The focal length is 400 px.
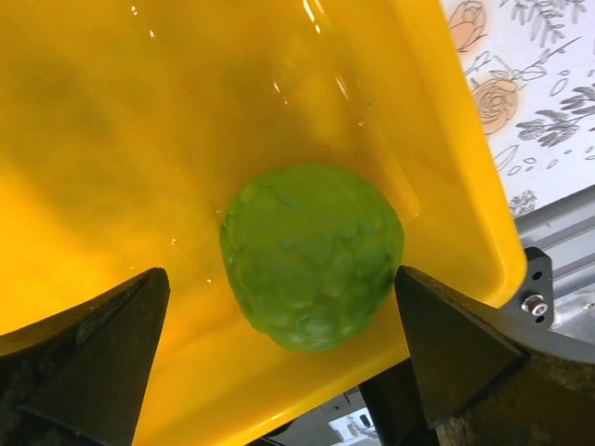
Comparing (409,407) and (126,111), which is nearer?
(126,111)

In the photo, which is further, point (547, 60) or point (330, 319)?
point (547, 60)

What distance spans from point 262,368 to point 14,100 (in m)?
0.152

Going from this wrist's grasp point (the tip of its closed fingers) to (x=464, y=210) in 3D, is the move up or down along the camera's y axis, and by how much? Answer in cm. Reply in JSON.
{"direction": "up", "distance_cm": 2.5}

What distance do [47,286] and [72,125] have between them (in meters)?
0.082

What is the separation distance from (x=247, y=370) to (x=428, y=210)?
0.379 feet

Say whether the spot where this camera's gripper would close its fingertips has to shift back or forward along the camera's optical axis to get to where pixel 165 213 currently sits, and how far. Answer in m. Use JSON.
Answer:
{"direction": "forward", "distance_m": 0.032}

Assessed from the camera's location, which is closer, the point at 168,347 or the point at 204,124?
the point at 204,124

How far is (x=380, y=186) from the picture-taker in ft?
0.638

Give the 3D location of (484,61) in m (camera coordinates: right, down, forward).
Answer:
(0.082, -0.071, 0.178)

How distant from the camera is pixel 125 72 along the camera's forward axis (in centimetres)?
15.0

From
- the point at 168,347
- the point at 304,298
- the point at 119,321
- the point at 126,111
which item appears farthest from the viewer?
the point at 168,347

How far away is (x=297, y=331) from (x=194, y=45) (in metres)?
0.112

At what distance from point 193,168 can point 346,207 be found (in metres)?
0.072

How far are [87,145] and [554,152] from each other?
8.75 inches

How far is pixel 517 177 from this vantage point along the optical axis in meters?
0.212

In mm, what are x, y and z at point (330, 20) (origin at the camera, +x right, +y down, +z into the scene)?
(12, -76, 153)

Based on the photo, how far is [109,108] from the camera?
154 millimetres

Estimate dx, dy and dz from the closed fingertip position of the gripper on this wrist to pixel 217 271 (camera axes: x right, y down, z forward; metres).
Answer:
(-0.035, 0.005, 0.052)

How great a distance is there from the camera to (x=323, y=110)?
172mm

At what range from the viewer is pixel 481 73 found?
18.1 centimetres

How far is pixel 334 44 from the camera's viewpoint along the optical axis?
158mm

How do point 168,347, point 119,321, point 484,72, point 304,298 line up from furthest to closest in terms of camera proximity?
point 168,347 → point 484,72 → point 304,298 → point 119,321

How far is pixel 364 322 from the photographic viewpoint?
148mm

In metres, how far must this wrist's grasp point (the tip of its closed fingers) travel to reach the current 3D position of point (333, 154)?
0.065

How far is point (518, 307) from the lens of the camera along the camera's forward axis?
24.8cm

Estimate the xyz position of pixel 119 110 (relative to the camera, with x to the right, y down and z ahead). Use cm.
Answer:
(-7.0, -4.4, 15.5)
